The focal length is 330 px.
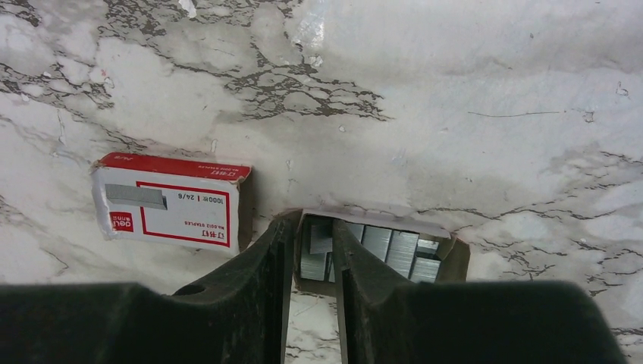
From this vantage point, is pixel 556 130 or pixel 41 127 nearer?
pixel 556 130

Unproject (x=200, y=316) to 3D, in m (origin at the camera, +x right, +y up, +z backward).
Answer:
(-0.017, -0.018, -0.045)

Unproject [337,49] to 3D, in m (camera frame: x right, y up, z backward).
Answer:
(0.005, 0.053, -0.131)

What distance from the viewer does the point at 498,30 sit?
0.404ft

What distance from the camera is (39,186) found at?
16.7cm

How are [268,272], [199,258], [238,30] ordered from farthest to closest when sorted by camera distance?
1. [199,258]
2. [238,30]
3. [268,272]

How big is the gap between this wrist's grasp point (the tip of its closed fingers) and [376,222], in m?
0.031

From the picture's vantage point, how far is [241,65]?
5.37 inches

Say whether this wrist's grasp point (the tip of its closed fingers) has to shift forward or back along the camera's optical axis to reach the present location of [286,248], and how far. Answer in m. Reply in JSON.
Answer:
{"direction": "back", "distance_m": 0.035}

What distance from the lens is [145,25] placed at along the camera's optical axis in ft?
0.440

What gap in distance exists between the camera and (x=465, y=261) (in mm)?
159

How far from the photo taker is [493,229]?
0.502 feet

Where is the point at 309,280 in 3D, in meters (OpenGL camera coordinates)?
(-0.007, -0.050, -0.171)

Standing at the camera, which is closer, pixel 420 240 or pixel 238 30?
pixel 238 30

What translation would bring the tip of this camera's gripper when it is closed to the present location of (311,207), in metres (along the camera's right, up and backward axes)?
(-0.001, 0.008, -0.008)

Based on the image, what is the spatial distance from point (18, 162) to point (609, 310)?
30.5cm

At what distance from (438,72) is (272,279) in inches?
3.97

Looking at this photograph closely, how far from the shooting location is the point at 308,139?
0.145 m

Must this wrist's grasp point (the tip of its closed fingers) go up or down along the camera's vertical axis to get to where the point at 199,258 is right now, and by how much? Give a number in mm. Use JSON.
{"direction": "down", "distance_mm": 21}

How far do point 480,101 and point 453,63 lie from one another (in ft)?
0.063

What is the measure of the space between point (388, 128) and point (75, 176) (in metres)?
0.155

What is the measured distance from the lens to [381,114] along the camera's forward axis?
0.138 metres

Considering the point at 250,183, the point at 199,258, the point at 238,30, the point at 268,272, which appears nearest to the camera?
the point at 268,272

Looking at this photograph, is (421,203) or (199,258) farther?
(199,258)

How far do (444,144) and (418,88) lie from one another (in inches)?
1.05

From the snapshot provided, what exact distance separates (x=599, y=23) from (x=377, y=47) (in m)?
0.081

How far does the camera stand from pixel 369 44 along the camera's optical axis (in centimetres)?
12.9
